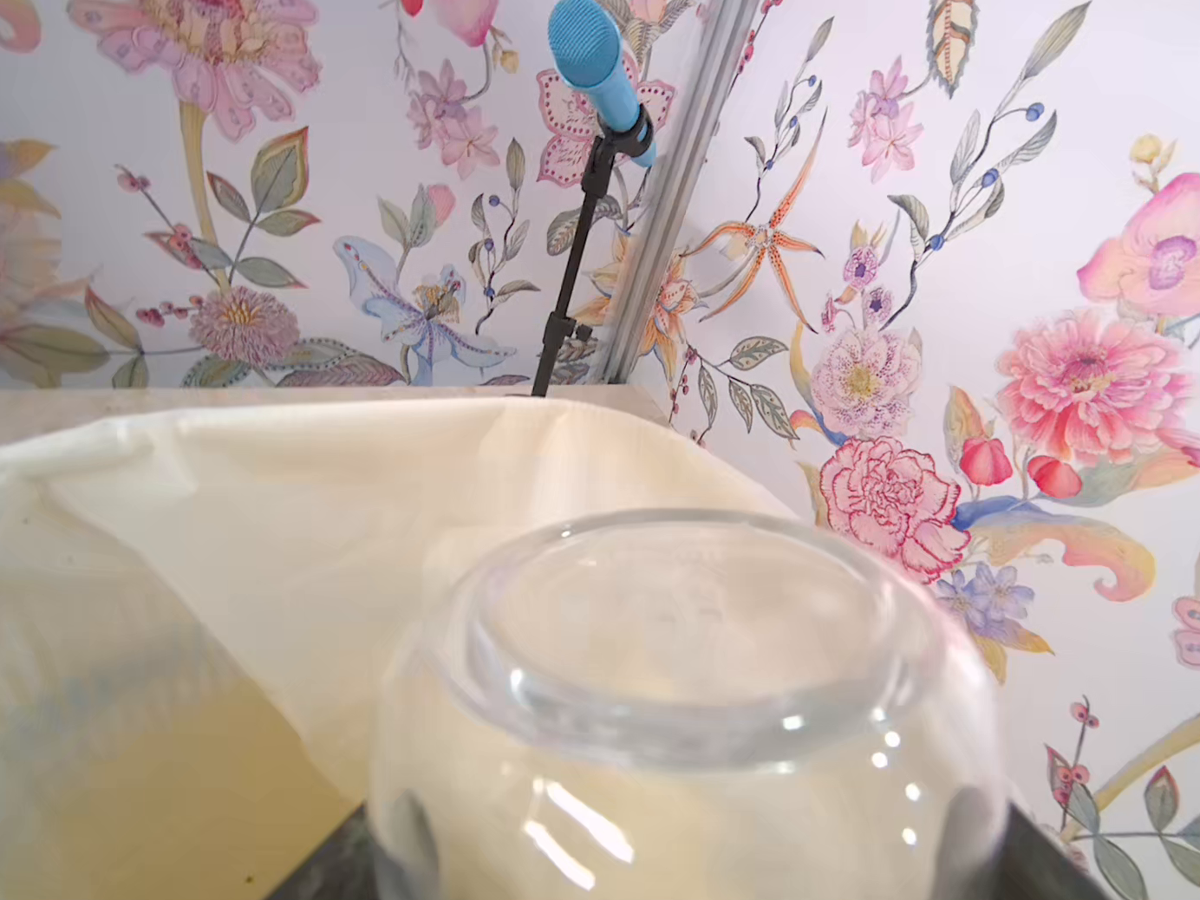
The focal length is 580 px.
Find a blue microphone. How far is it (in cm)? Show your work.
Location: (587, 42)
Endpoints: (560, 74), (621, 56)
Span in pixels = √((621 − 560)² + (74 − 56)²) = 64 px
True span ≈ 4.3 cm
Depth = focal length × true span ÷ span in pixels = 580 × 4.3 ÷ 64 = 39.0 cm
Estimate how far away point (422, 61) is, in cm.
53.9
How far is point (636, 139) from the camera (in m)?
0.52
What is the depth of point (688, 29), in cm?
64.8
